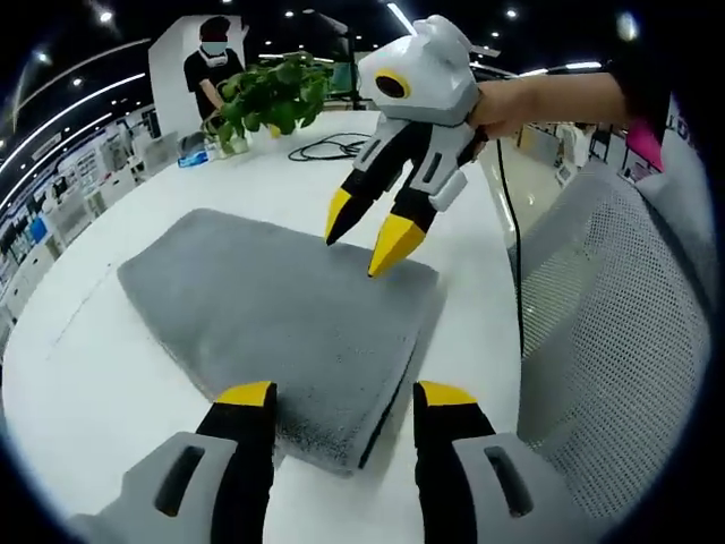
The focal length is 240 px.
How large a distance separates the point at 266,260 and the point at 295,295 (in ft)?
0.190

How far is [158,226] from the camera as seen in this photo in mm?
339

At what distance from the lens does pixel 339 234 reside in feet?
0.681

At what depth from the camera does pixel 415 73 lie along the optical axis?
0.350 feet

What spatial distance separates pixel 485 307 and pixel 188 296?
27.9 cm

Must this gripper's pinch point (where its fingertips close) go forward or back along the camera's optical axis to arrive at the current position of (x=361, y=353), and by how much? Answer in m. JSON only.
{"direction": "forward", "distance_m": 0.030}

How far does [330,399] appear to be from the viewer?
132 millimetres

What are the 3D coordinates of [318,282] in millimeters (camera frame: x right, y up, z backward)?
(-31, -6, -202)

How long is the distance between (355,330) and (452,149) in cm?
14.6

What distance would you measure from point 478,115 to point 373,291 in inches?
6.75

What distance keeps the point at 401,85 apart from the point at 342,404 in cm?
20.5

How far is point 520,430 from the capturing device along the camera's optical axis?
4.66 inches

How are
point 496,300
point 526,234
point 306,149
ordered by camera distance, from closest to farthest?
point 496,300 < point 526,234 < point 306,149

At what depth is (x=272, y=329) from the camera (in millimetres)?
168

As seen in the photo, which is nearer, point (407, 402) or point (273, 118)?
point (407, 402)

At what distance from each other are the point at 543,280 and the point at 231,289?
0.312m

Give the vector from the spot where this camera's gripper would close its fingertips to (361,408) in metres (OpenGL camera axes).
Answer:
(0.006, -0.028, -0.003)

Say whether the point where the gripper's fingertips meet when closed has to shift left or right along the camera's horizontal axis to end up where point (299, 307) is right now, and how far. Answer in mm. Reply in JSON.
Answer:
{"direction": "left", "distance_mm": 41}

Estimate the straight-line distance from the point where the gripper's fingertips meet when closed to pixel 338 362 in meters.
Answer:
0.028

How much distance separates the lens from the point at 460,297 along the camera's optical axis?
0.207 m

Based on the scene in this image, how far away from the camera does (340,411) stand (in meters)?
0.126

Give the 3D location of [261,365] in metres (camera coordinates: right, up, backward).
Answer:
(-0.064, -0.061, -0.146)

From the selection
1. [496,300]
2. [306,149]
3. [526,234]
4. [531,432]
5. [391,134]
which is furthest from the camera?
[306,149]

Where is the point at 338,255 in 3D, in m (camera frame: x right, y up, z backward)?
(-0.017, 0.019, -0.226)

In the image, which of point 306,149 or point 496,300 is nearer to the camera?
point 496,300

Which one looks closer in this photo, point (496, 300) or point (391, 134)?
point (391, 134)

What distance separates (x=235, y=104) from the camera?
44.0 centimetres
